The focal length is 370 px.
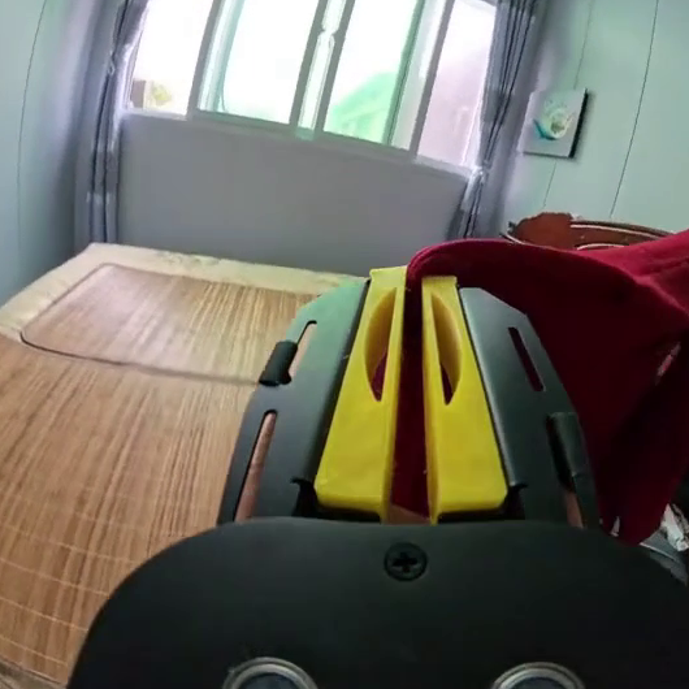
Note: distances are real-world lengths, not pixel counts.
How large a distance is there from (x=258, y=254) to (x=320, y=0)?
6.499 feet

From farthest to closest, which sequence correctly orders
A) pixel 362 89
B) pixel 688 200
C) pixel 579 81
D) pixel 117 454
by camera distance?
pixel 362 89 > pixel 579 81 > pixel 688 200 > pixel 117 454

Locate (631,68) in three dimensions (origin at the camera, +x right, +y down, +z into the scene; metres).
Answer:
(1.655, -1.572, 1.275)

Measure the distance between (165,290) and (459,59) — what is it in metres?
2.724

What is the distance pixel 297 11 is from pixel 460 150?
174.0 cm

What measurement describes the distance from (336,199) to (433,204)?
0.800m

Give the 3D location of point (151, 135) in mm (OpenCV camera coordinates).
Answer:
(-1451, -1398, 2170)

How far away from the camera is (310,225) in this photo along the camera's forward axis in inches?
104.08

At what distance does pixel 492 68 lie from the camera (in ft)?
7.034

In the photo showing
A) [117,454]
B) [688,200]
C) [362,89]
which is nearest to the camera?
[117,454]

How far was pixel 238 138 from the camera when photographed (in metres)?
2.269

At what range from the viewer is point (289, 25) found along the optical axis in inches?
77.67

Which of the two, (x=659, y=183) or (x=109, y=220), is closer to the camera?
(x=659, y=183)

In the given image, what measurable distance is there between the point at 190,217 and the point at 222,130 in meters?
0.674

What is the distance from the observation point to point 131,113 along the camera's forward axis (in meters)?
2.053

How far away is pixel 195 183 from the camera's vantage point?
7.837 feet

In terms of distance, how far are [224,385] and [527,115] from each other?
2.907 metres

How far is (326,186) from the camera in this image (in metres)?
2.520

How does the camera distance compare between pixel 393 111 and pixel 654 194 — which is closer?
pixel 654 194

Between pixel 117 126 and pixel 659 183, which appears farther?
pixel 117 126

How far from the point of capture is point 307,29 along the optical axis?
2.006m

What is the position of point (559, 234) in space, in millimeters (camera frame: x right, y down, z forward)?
(1372, -671, 1992)

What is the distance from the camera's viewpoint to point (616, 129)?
1.495m
